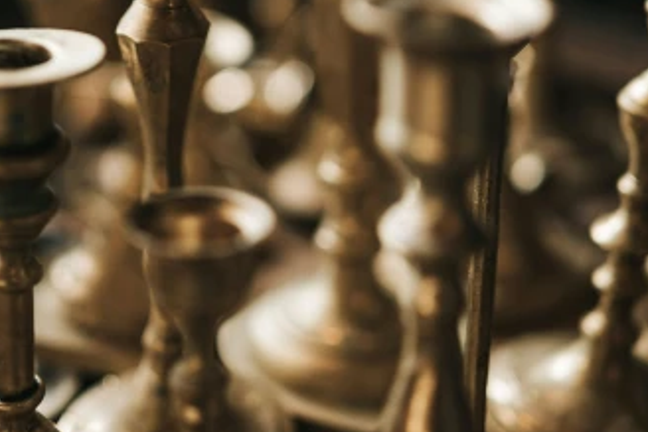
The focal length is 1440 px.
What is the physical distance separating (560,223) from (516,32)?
67 centimetres

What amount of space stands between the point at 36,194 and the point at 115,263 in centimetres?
37

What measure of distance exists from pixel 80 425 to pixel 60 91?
51 centimetres

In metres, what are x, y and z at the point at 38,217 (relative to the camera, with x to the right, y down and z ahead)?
(-0.12, 0.00, 0.60)

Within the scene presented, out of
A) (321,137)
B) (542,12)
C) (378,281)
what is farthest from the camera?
(321,137)

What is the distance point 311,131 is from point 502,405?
16.1 inches

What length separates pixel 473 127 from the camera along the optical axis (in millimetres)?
494

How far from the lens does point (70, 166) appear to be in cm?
121

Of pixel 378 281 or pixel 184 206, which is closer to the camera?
pixel 184 206

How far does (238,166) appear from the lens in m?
1.18

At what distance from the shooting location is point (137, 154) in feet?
3.28

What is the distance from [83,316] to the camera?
96 cm

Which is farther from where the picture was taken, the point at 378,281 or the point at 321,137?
the point at 321,137

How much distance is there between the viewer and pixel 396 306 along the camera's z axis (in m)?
0.94

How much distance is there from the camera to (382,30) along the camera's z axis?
480mm

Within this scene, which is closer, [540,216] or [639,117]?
[639,117]

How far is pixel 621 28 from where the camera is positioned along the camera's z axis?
1458 mm

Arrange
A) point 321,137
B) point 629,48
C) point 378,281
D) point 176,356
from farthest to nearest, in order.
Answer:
point 629,48, point 321,137, point 378,281, point 176,356

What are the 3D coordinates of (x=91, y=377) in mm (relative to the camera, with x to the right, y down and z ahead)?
(-151, 105, 940)

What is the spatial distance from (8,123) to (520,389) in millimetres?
415

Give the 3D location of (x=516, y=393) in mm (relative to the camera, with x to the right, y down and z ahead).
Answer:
(114, 105, 878)

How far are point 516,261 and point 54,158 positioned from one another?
0.50 meters

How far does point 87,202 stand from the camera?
109 centimetres
